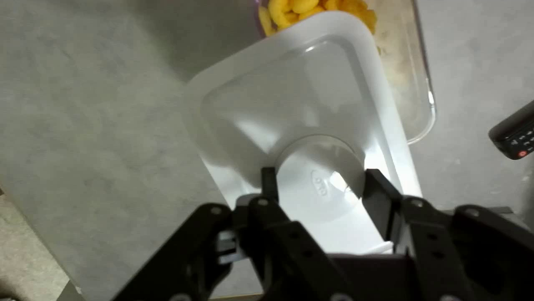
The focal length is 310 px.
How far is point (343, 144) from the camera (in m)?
0.168
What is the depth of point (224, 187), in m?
0.180
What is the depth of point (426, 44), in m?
0.364
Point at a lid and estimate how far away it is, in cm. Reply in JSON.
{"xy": [292, 105], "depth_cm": 16.2}
